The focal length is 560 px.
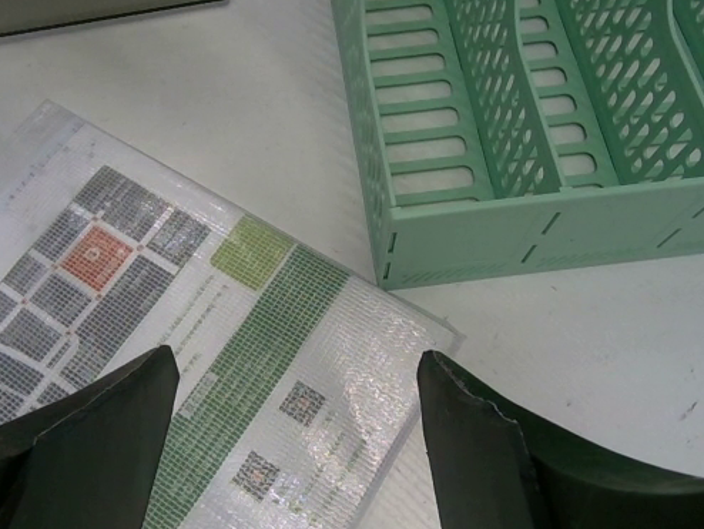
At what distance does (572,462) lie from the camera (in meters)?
0.077

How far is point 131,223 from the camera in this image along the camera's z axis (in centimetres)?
34.8

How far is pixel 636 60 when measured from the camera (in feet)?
1.124

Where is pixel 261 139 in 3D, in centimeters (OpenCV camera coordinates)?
(-6.1, -8.4, 37.8)

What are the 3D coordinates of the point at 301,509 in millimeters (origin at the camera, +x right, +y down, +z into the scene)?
(-26, 127, 279)

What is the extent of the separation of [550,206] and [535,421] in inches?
7.33

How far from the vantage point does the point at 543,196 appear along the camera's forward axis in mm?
261

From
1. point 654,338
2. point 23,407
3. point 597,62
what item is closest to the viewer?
point 23,407

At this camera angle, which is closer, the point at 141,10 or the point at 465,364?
the point at 465,364

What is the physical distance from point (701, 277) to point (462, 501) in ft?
0.992

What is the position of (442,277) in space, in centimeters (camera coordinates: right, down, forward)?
(5.2, 0.8, 32.6)

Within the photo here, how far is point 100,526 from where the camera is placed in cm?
9.5

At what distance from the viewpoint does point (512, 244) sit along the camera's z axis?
0.298m

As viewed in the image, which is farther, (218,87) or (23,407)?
(218,87)

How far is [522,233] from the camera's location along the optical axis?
28.7cm

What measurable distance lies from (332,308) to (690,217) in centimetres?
19.3

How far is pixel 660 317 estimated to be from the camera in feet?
1.084

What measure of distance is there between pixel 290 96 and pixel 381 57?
70 mm

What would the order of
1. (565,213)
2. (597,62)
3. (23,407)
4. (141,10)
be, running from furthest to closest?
(141,10)
(597,62)
(23,407)
(565,213)

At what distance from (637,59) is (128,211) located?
319 millimetres

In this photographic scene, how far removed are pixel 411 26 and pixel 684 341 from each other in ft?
0.905

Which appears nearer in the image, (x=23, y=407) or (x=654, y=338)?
(x=23, y=407)

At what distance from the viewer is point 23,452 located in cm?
7.4
